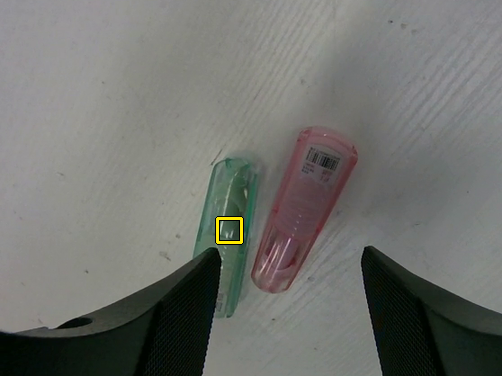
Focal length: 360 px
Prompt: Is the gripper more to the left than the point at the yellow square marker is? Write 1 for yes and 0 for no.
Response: 0

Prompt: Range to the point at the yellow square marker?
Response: 16.3 cm

